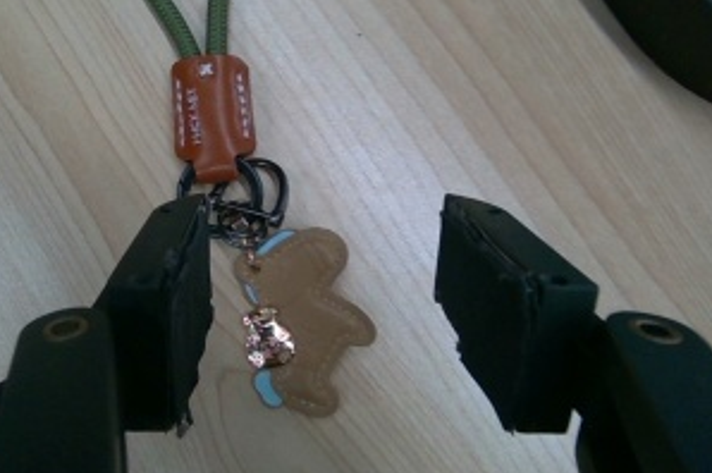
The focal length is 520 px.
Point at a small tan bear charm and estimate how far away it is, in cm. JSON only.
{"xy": [290, 271], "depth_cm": 16.4}
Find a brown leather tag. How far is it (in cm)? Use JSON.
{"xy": [213, 113], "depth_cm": 16.2}
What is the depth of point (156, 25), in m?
0.179
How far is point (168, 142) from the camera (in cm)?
17.4
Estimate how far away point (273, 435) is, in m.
0.163
